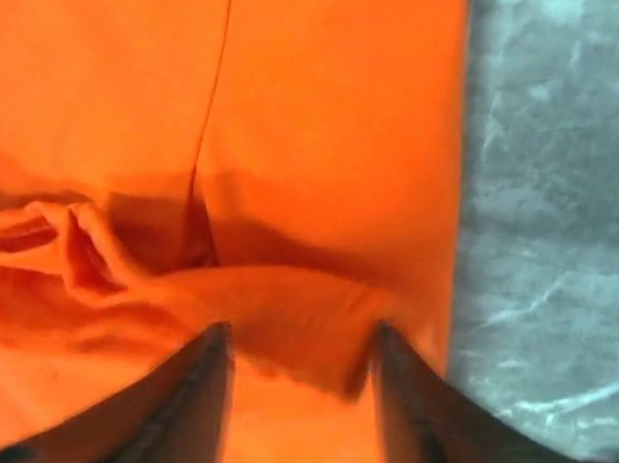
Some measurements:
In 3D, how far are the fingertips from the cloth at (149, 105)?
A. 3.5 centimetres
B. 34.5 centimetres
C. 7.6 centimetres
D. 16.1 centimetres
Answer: C.
